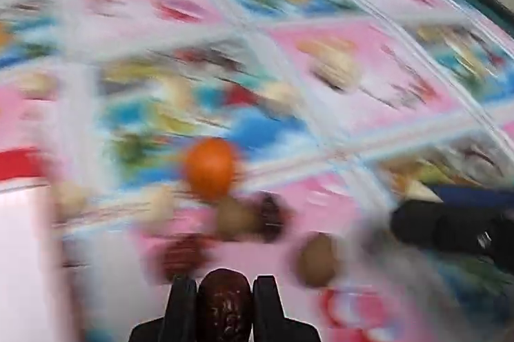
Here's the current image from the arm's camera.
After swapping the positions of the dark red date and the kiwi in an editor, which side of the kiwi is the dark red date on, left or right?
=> Right
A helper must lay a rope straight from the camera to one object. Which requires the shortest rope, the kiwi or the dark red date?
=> The dark red date
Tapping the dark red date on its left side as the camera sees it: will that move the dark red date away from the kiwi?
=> No
